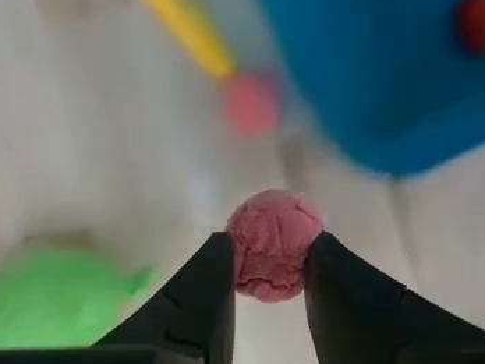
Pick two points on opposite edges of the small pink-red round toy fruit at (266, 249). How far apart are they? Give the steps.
Real size ~ 2.6 cm
Edges: (252, 296), (286, 191)
Apparent size = sqrt((286 - 252)**2 + (296 - 191)**2) = 110 px
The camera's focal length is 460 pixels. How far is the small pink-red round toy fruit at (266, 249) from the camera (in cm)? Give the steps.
Distance from the camera = focal length * real size / apparent size = 460 * 2.6 / 110 = 10.9 cm
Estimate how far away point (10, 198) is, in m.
0.208
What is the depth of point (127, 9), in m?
0.205
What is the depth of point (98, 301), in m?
0.173
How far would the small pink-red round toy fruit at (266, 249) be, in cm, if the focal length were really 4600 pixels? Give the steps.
Distance from the camera = focal length * real size / apparent size = 4600 * 2.6 / 110 = 108.7 cm
